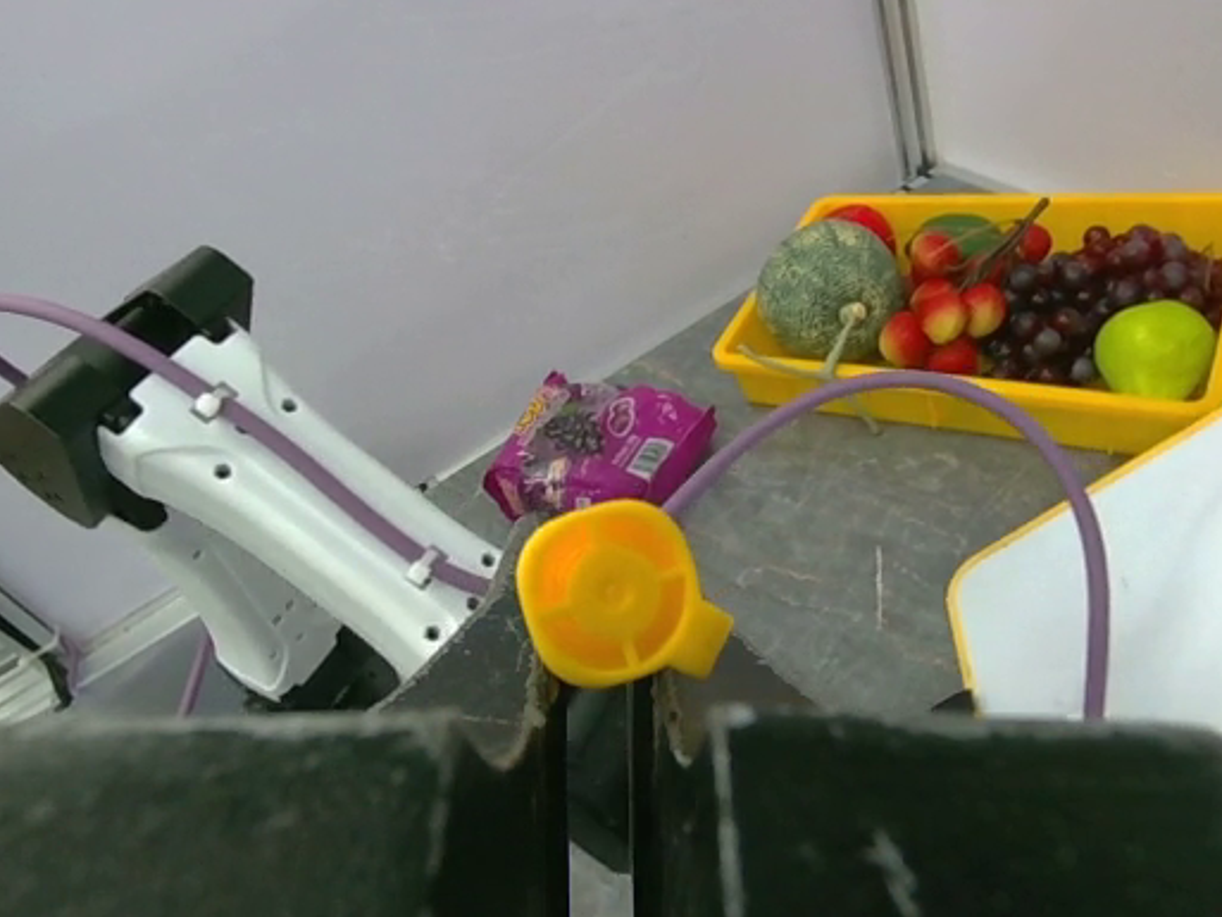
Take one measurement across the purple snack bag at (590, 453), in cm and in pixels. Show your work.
Real span ≈ 15.4 cm
Opposite edges: (505, 440), (690, 470)
Span in the image = √((690 − 505)² + (470 − 440)²) = 187 px
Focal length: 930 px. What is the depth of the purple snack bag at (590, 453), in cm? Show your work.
Distance = focal length × real span / span in the image = 930 × 15.4 / 187 = 76.6 cm
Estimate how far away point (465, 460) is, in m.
0.978
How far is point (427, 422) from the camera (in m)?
0.945
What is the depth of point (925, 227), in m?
0.806
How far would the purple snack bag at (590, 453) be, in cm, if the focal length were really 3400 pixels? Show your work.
Distance = focal length × real span / span in the image = 3400 × 15.4 / 187 = 280.0 cm
